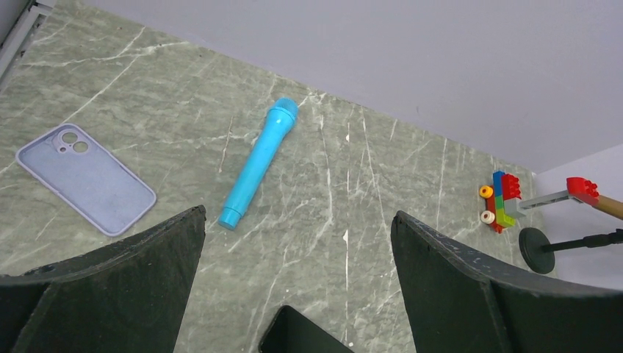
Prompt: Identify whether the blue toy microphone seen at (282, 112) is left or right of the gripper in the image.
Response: left

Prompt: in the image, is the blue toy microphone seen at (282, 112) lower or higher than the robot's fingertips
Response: higher

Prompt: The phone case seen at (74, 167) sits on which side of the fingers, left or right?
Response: left

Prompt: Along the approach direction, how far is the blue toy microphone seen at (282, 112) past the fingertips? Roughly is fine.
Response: ~0.33m

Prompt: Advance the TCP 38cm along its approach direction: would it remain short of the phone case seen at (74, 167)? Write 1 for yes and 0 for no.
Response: 0

